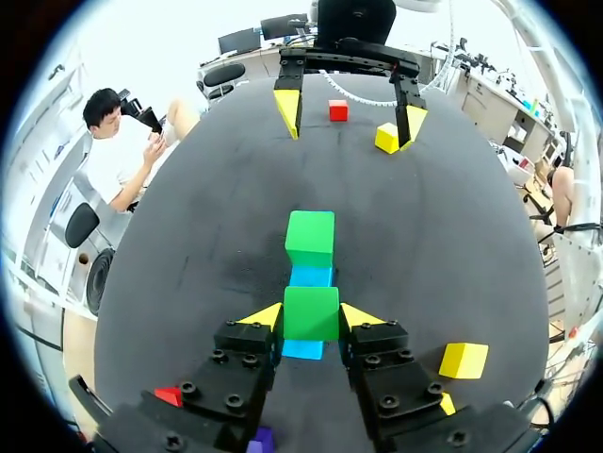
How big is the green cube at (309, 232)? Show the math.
True size ≈ 3.8 cm
Endpoints: (308, 265), (310, 211)
Size in the image = sqrt((310 - 308)^2 + (265 - 211)^2) = 54 px
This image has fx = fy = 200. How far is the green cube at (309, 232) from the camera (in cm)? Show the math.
Distance = focal length * true size / size in the image = 200 * 3.8 / 54 = 14.1 cm
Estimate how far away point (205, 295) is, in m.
0.17
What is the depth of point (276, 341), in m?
0.08
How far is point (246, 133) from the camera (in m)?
0.31
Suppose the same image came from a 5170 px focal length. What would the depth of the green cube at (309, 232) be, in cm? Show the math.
Distance = focal length * true size / size in the image = 5170 * 3.8 / 54 = 363.8 cm
